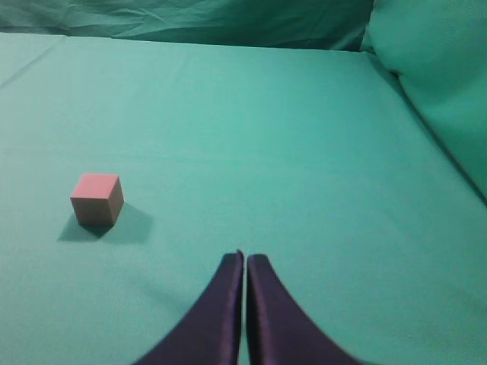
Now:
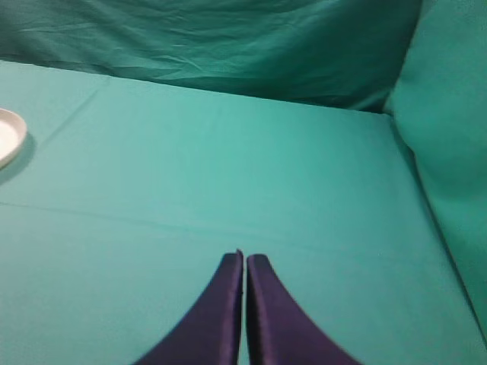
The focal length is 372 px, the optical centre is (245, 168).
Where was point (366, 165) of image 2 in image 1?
[349, 91]
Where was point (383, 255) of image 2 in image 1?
[378, 164]
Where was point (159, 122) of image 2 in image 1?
[120, 69]
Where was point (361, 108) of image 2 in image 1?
[337, 49]
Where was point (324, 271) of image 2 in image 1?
[314, 182]
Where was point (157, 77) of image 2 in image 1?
[117, 35]
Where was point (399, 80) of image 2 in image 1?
[374, 11]
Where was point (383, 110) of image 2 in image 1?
[361, 49]
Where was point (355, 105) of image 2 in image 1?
[331, 47]
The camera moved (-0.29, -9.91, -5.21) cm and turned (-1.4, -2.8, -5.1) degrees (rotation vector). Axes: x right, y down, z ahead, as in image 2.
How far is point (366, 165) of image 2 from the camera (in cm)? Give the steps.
Same point in image 1: (349, 91)
Lens distortion: small
Corrected for the turn = (349, 91) rotated by (1.4, 2.8, 5.1) degrees = (376, 91)
Shift in y = 91 - 165 = -74 px
Pixels from centre = 91 - 168 = -77 px
Depth = (focal length * move down - pixels from centre * move ahead) / shift = (372 * (-9.91) - (-77) * (-5.21)) / (-74) = (-3686.52 - 401.17) / (-74) = -4087.69 / (-74) = 55.2 cm
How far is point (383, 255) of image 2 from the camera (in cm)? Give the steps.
Same point in image 1: (378, 164)
Lens distortion: small
Corrected for the turn = (378, 164) rotated by (1.4, 2.8, 5.1) degrees = (399, 168)
Shift in y = 168 - 255 = -87 px
Pixels from centre = 168 - 168 = 0 px
Depth = (focal length * move down - pixels from centre * move ahead) / shift = (372 * (-9.91) - 0 * (-5.21)) / (-87) = (-3686.52 - 0) / (-87) = -3686.52 / (-87) = 42.4 cm
